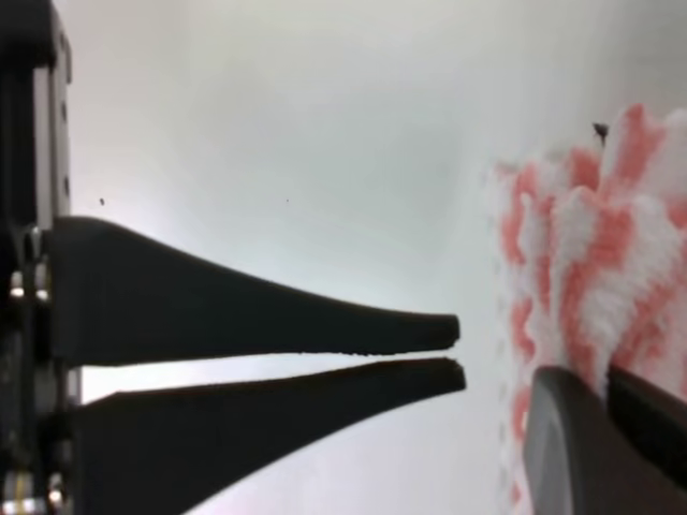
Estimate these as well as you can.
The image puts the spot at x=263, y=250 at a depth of 20.3 cm.
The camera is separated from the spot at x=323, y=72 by 18.5 cm.
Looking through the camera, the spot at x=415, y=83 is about 16.9 cm away.
